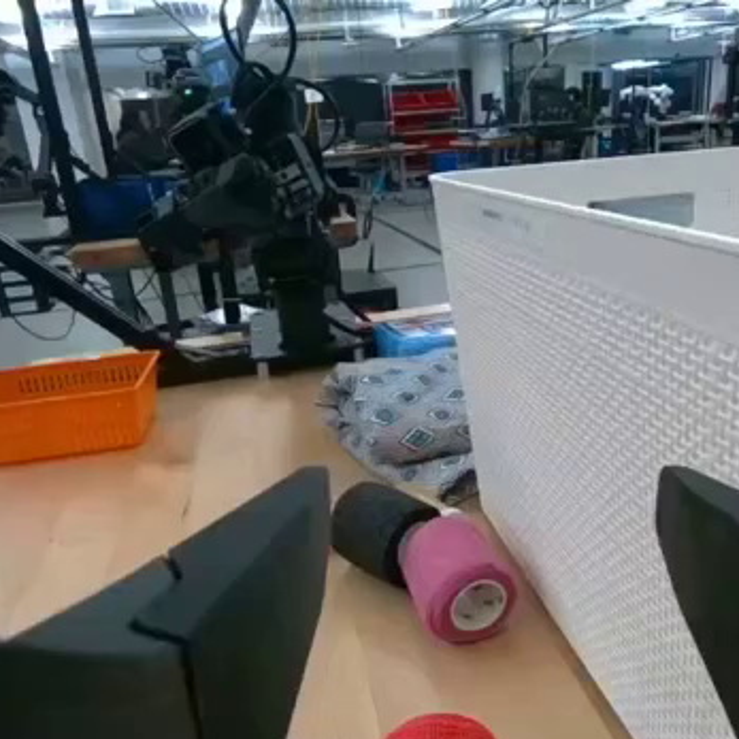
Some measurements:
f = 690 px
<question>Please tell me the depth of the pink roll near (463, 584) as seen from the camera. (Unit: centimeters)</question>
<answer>about 33.5 cm</answer>
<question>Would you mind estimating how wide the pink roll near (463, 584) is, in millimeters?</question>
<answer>about 48 mm</answer>
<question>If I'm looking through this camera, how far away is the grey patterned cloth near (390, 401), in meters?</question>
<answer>about 0.514 m</answer>
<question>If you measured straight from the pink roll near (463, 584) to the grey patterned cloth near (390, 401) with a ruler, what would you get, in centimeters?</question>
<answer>about 20.4 cm</answer>
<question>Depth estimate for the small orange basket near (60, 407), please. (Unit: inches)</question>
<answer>about 23.0 in</answer>
